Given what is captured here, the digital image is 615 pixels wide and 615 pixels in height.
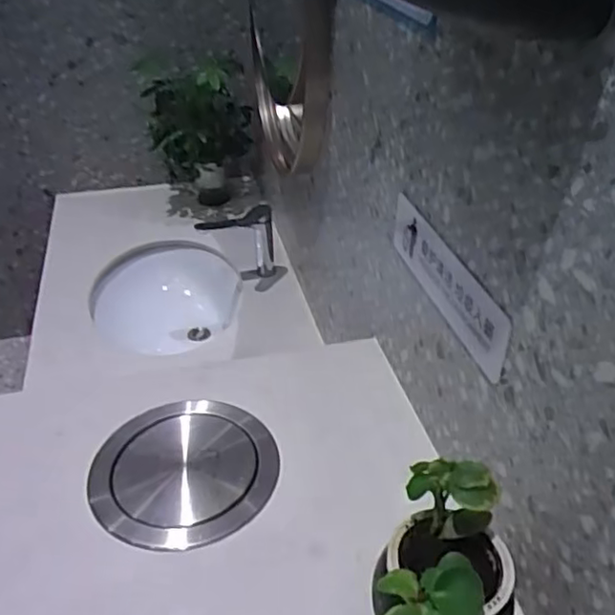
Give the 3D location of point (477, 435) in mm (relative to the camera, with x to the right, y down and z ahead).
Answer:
(184, 139, 685)

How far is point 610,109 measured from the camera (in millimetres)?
428

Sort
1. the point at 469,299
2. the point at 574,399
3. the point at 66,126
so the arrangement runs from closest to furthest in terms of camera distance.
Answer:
the point at 574,399 → the point at 469,299 → the point at 66,126

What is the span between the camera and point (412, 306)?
81.5 cm

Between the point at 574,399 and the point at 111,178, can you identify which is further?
the point at 111,178

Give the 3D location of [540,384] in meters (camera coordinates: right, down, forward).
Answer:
(0.205, 0.068, 0.556)

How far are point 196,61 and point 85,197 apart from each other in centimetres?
49.7

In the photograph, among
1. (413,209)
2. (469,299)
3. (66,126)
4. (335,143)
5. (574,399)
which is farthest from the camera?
(66,126)

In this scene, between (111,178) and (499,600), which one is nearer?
(499,600)

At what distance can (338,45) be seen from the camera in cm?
102.4

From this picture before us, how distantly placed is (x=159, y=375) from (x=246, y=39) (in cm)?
116.3

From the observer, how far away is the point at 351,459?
2.552ft

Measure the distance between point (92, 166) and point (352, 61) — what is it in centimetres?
105.5

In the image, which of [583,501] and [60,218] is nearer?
[583,501]

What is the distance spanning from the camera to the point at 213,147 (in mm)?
1621

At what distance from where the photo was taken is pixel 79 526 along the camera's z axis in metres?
0.726

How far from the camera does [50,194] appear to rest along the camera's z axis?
181.4 cm

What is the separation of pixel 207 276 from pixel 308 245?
1.130ft

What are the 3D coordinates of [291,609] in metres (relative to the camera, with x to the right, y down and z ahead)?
(-0.016, 0.304, 0.643)

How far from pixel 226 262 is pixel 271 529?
98.5 cm

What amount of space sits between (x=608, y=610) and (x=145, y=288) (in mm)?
1358

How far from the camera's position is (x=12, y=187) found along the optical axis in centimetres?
177.7

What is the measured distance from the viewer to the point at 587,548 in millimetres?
514
